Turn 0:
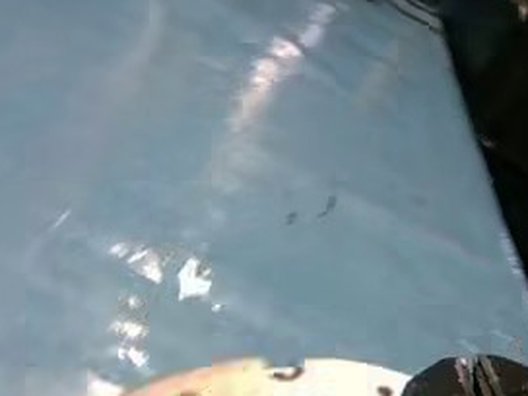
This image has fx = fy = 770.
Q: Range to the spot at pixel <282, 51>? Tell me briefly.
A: It's about 20.0 inches away.
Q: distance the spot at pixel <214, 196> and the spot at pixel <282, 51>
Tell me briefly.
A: Approximately 8.7 inches.
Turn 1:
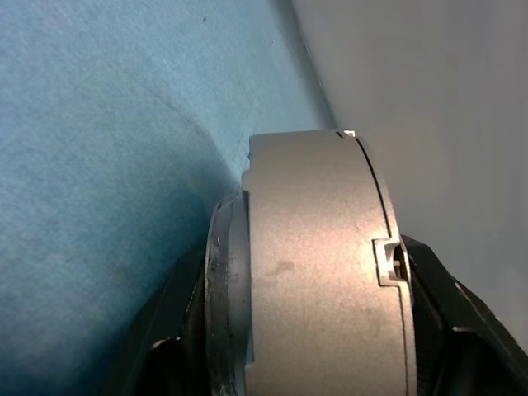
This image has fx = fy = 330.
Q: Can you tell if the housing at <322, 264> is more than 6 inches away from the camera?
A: Nope
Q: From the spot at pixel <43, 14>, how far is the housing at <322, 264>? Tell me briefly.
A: Estimated: 3.3 inches.
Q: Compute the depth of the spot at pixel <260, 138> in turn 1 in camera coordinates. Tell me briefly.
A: Close to 3.5 inches.
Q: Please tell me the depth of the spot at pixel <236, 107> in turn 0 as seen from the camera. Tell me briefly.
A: It's 15.6 inches away.
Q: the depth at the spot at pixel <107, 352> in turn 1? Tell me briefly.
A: Maybe 2.8 inches.
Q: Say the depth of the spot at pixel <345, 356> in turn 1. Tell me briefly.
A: Estimated at 2.4 inches.
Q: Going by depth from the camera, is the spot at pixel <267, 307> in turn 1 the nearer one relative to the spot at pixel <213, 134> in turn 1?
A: Yep
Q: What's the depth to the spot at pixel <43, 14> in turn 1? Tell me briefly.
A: Somewhere near 2.9 inches.
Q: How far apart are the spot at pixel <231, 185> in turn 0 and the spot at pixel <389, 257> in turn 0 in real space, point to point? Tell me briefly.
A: It's about 2.9 inches.
